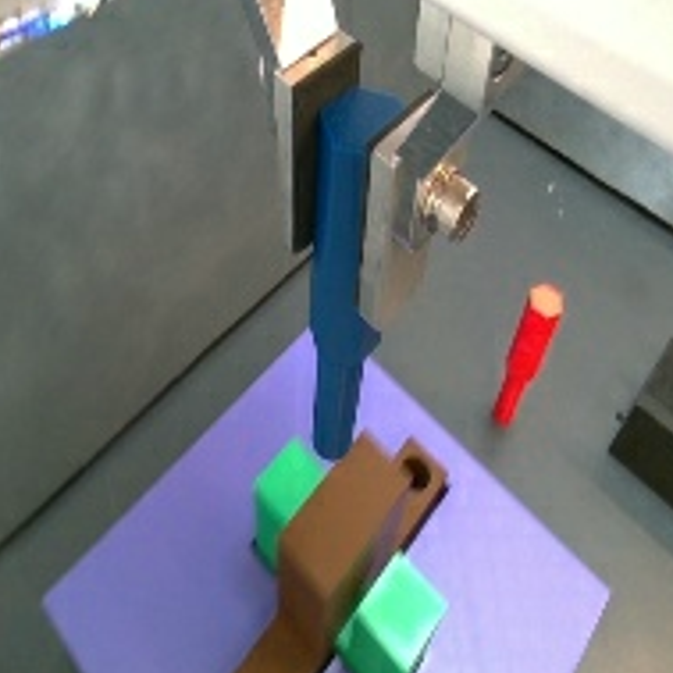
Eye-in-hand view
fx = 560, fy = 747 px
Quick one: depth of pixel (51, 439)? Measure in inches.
14.9 inches.
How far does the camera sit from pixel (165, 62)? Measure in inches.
17.0 inches.
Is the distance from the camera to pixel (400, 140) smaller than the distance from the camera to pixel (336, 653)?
Yes.
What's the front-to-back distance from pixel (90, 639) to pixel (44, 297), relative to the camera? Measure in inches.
3.6 inches.
